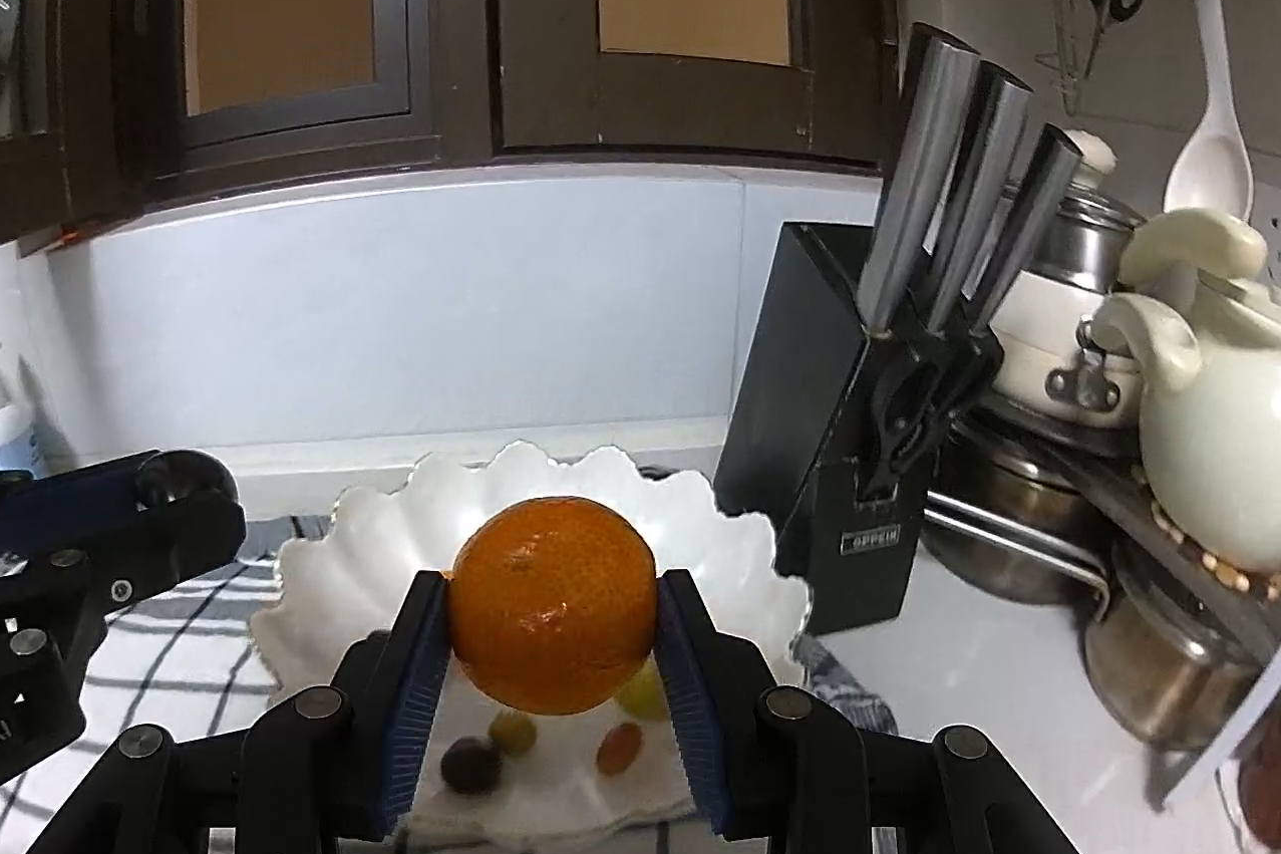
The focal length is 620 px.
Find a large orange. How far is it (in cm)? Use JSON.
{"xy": [551, 590], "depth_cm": 10.9}
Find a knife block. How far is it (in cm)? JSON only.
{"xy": [795, 459], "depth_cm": 32.0}
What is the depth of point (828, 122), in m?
0.452
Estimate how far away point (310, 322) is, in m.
0.424
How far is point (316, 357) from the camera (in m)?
0.436
